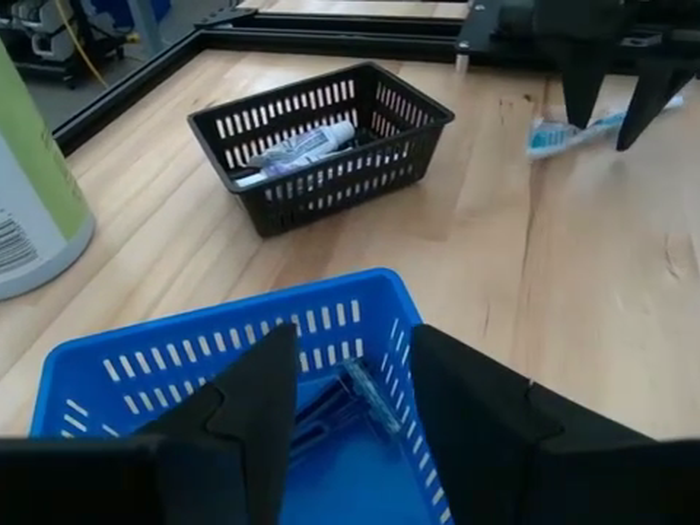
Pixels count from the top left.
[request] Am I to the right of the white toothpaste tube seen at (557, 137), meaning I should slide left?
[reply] Nope
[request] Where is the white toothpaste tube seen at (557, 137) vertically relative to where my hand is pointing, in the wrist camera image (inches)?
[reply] up by 1.0
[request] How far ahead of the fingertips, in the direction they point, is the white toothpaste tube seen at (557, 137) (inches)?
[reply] 10.9
